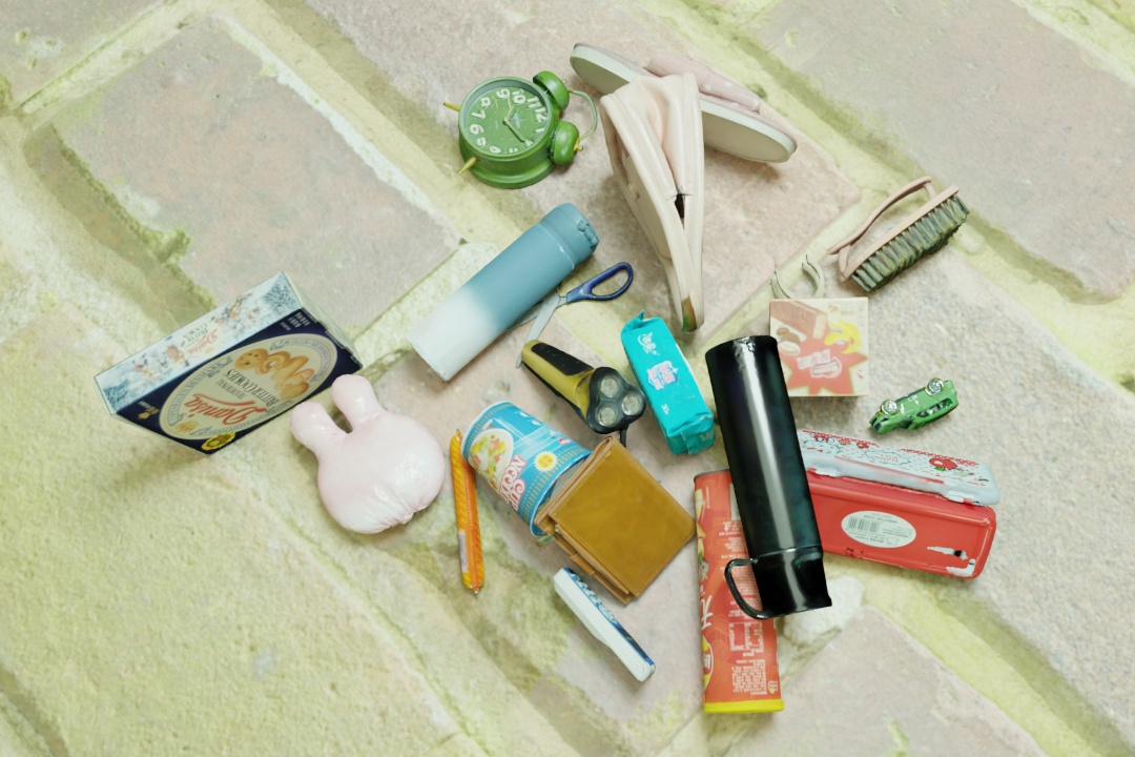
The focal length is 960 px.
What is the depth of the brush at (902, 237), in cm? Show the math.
Opposite edges: (839, 274), (958, 190)
Physical size across the view ≈ 15.1 cm
Apparent size = √((958 - 839)² + (274 - 190)²) = 146 px
Distance from the camera = focal length × physical size / apparent size = 960 × 15.1 / 146 = 99.3 cm
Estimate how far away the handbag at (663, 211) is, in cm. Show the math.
Opposite edges: (660, 76), (683, 332)
Physical size across the view ≈ 25.4 cm
Apparent size = √((683 - 660)² + (332 - 76)²) = 257 px
Distance from the camera = focal length × physical size / apparent size = 960 × 25.4 / 257 = 94.9 cm
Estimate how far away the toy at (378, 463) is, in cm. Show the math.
Opposite edges: (335, 379), (424, 509)
Physical size across the view ≈ 15.3 cm
Apparent size = √((424 - 335)² + (509 - 379)²) = 158 px
Distance from the camera = focal length × physical size / apparent size = 960 × 15.3 / 158 = 93.0 cm
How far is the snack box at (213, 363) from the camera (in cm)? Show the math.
Opposite edges: (126, 422), (321, 312)
Physical size across the view ≈ 20.8 cm
Apparent size = √((321 - 126)² + (422 - 312)²) = 224 px
Distance from the camera = focal length × physical size / apparent size = 960 × 20.8 / 224 = 89.1 cm
